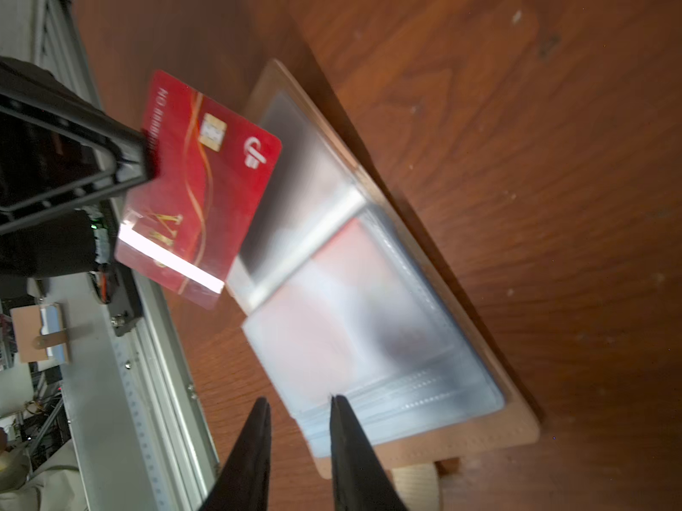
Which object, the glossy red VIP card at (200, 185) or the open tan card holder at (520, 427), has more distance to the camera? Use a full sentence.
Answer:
Of the glossy red VIP card at (200, 185) and the open tan card holder at (520, 427), the more remote from the camera is the glossy red VIP card.
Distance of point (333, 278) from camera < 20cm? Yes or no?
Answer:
yes
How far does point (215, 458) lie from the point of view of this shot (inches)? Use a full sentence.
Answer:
The z-distance from the camera to point (215, 458) is 8.8in.
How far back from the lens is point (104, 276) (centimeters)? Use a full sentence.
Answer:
Point (104, 276) lies at roughly 26.6cm from the camera.
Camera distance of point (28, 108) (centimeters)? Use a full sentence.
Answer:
The camera sees point (28, 108) at a depth of 10.2cm.
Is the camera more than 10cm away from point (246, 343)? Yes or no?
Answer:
yes
